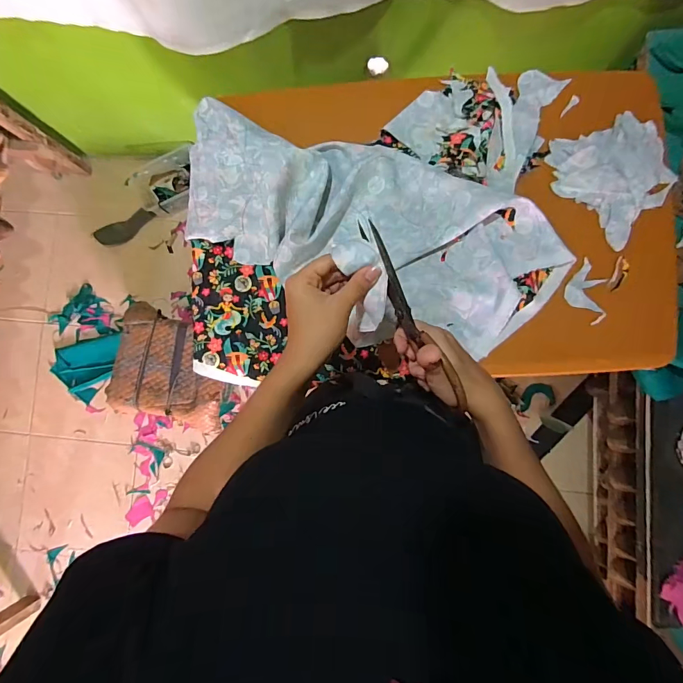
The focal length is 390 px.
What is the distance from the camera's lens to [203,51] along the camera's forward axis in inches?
30.19

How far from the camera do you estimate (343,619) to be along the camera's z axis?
1.442 feet

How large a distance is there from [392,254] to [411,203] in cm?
9.2

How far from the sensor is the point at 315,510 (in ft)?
1.550

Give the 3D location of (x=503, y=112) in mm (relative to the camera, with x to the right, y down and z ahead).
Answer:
(251, -356, 604)

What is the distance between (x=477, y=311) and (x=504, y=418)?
0.265 meters

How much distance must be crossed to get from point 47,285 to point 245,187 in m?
1.261

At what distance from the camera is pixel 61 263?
1.461 metres

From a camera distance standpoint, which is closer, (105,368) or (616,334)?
(616,334)

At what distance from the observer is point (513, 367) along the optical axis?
716 mm

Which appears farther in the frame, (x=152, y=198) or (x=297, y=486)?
(x=152, y=198)

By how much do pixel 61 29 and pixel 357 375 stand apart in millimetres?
1248

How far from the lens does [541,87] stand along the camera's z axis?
62.3 cm

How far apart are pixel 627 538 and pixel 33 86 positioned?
190.5 cm

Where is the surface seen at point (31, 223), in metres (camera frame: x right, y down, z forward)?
(-1.171, -0.445, 1.472)

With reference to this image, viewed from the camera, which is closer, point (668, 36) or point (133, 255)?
point (668, 36)

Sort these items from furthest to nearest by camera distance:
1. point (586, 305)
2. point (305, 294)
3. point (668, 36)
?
point (668, 36) → point (586, 305) → point (305, 294)

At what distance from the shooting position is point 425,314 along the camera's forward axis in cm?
60.3

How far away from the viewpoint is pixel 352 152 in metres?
0.620

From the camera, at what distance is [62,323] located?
1426mm

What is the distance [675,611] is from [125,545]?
86.1 cm

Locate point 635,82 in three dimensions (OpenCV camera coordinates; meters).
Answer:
(0.462, -0.407, 0.611)

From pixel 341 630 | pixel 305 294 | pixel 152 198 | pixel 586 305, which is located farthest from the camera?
pixel 152 198
